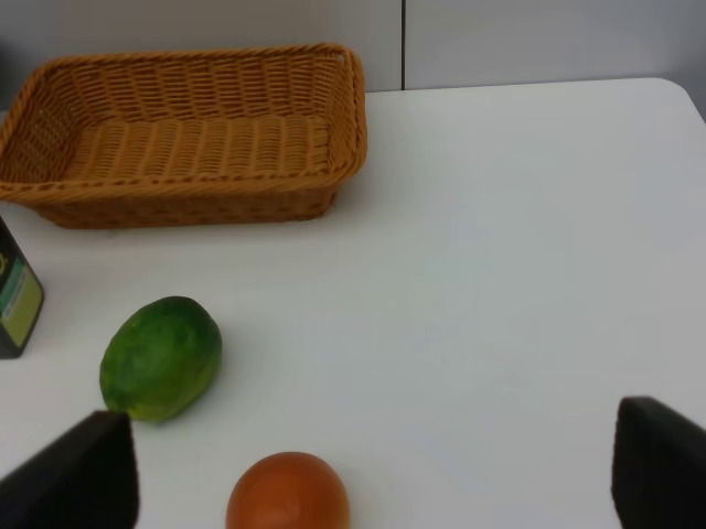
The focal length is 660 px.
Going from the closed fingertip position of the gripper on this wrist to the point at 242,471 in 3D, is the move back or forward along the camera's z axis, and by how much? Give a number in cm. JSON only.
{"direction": "forward", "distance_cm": 27.9}

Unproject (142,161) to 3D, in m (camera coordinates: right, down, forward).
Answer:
(-0.190, -0.098, 0.610)

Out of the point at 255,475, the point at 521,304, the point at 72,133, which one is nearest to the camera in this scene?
the point at 255,475

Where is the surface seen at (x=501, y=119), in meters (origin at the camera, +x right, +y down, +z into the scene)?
(0.144, -0.143, 0.639)

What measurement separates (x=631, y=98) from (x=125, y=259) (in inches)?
19.42

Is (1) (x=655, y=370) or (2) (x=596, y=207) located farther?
(2) (x=596, y=207)

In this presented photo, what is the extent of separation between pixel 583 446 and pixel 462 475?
0.075 m

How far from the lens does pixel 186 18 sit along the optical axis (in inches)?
24.65

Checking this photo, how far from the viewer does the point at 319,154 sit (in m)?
0.604

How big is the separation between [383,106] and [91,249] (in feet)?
1.016

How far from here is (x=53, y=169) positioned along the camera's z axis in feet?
1.926

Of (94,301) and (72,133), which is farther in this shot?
(72,133)

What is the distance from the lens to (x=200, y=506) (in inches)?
15.18

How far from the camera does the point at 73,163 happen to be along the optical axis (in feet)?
2.006

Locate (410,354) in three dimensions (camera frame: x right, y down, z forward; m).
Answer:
(0.041, 0.058, 0.451)

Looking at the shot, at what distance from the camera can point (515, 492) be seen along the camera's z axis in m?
0.380

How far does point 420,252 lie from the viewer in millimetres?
519

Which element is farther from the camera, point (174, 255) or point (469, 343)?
point (174, 255)

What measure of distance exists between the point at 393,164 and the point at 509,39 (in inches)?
6.95

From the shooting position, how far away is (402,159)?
0.604m

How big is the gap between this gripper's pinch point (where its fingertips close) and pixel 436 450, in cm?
29.5

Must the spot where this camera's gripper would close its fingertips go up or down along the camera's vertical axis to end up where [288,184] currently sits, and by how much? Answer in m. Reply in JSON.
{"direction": "up", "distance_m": 0.092}

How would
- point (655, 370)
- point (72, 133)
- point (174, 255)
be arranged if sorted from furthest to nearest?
point (72, 133) > point (174, 255) > point (655, 370)

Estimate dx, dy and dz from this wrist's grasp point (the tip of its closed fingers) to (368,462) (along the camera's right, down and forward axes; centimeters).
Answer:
(0.6, 8.5, 27.8)

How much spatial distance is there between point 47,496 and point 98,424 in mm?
20

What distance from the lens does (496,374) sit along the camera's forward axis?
0.437m

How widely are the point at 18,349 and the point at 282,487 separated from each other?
238 mm
